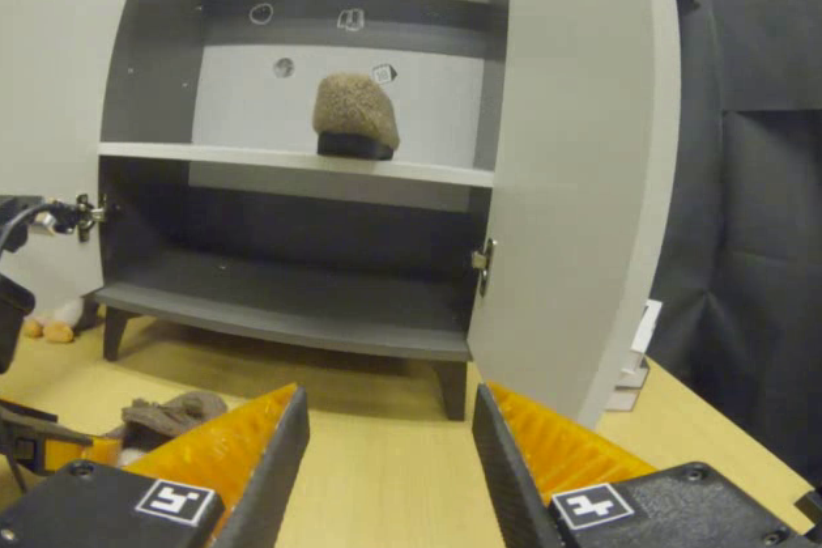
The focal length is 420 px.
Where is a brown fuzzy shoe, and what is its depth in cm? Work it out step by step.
Position in the image: (357, 131)
Opposite edges: (312, 116), (394, 116)
Apparent size = 394 - 312 = 82 px
True size ≈ 7.1 cm
Depth = focal length · true size / apparent size = 420 · 7.1 / 82 = 36.4 cm
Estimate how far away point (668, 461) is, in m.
0.35
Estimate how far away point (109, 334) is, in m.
0.45
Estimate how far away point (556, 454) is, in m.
0.10
